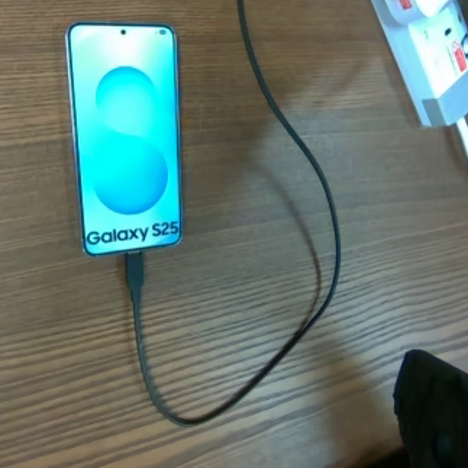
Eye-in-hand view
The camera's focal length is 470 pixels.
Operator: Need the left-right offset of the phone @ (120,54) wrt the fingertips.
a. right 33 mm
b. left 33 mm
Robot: b
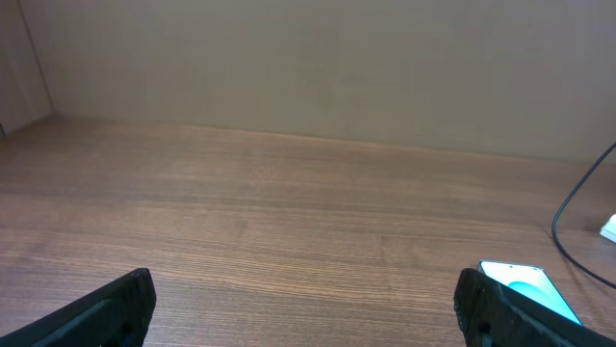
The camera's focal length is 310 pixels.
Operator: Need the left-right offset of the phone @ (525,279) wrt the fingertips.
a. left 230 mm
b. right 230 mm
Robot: b
